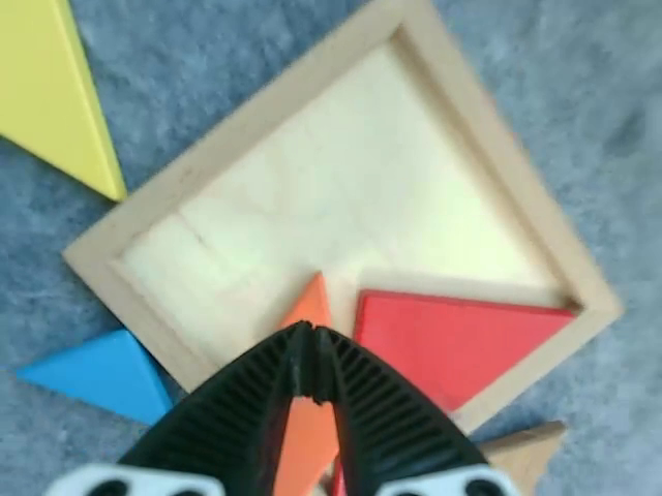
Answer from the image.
distance from camera to the tray located at <504, 171> = 13.9 centimeters
Distance (the spot at <566, 82>, the tray located at <504, 171>) = 3.5 centimeters
camera-to-spot at <605, 330> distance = 15.9 centimeters
the spot at <221, 56> distance from lens = 13.1 centimeters
the spot at <517, 468> camera range = 15.4 centimeters
